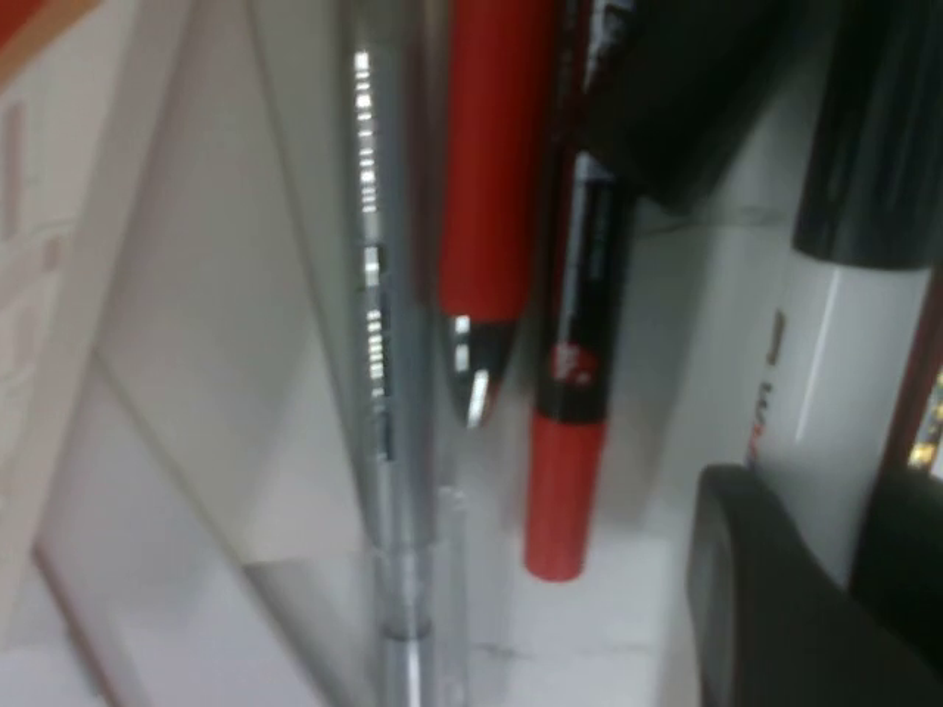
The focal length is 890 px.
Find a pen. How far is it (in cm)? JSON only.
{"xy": [503, 40], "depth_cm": 10.2}
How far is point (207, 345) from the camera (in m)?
0.122
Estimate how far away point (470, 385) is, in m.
0.119
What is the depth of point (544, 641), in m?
0.144
